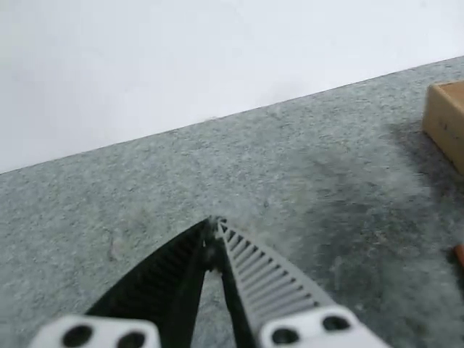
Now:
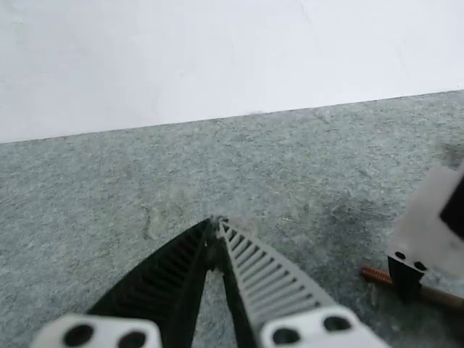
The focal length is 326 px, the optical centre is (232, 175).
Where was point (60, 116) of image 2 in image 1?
[11, 149]
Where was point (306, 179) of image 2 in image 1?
[264, 177]
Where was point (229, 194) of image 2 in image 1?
[191, 203]
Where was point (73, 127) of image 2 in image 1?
[26, 158]
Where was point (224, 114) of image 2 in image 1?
[179, 125]
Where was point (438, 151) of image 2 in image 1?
[384, 132]
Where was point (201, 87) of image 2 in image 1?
[151, 101]
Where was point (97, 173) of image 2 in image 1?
[55, 202]
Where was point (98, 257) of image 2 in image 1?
[63, 287]
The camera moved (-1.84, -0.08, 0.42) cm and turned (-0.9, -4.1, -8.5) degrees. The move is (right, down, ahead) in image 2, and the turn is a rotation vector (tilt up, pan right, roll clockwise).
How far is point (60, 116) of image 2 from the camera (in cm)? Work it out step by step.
Match in image 1: (11, 149)
Lens distortion: small
With the camera's turn undone = (11, 149) rotated by (0.9, 4.1, 8.5) degrees = (49, 116)
Shift in x = 49 - 60 = -11 px
Pixels from centre = 49 - 232 = -183 px
Depth = (focal length * move right - pixels from centre * move ahead) / shift = (326 * (-1.84) - (-183) * 0.42) / (-11) = (-599.84 - (-76.86)) / (-11) = -522.98 / (-11) = 47.5 cm
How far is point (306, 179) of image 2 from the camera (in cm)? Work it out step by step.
Match in image 1: (264, 177)
Lens distortion: small
With the camera's turn undone = (264, 177) rotated by (0.9, 4.1, 8.5) degrees = (287, 178)
Shift in x = 287 - 306 = -19 px
Pixels from centre = 287 - 232 = 55 px
Depth = (focal length * move right - pixels from centre * move ahead) / shift = (326 * (-1.84) - 55 * 0.42) / (-19) = (-599.84 - 23.1) / (-19) = -622.94 / (-19) = 32.8 cm
